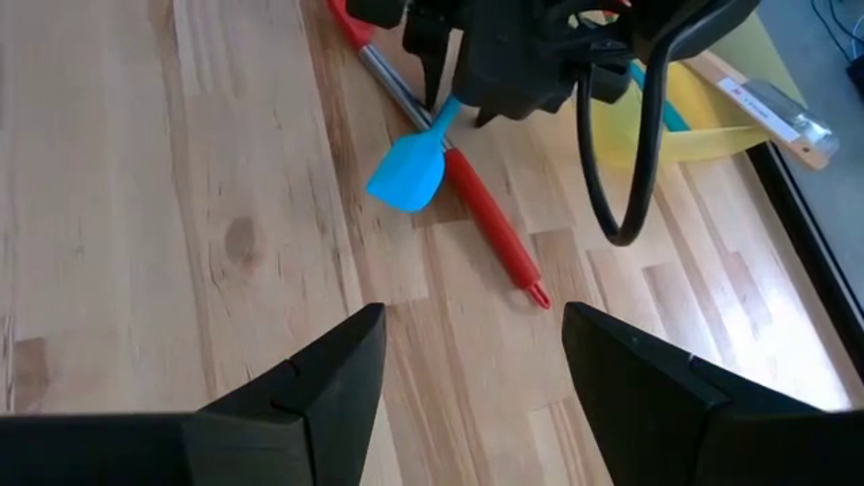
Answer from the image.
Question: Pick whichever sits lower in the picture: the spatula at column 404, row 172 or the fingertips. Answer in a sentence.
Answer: In the picture, the fingertips appear lower than the spatula at column 404, row 172.

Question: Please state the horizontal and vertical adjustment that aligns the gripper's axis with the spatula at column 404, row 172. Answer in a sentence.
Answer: The offset is 34 millimeters left and 0 millimeters up.

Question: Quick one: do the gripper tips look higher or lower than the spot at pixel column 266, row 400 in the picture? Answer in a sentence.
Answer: In the picture, the gripper tips appear higher than the spot at pixel column 266, row 400.

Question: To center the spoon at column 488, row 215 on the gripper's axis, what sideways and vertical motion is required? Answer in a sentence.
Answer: To line the gripper up with the spoon at column 488, row 215 in its own frame, it should move 22 millimeters right and 34 millimeters down.

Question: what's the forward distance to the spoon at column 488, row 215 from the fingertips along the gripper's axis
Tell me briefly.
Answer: 200 millimeters ahead.

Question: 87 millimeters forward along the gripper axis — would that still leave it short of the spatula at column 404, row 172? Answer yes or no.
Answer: Yes.

